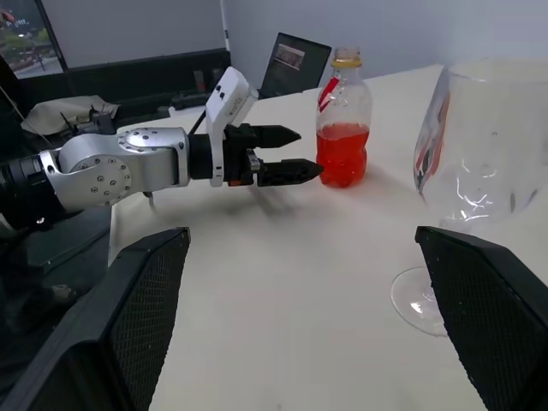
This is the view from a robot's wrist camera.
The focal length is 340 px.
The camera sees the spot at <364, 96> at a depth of 366 millimeters.
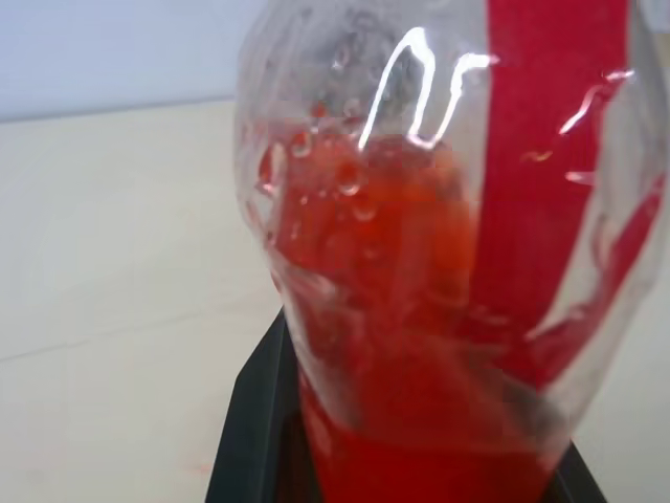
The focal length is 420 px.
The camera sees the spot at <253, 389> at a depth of 67 millimeters.
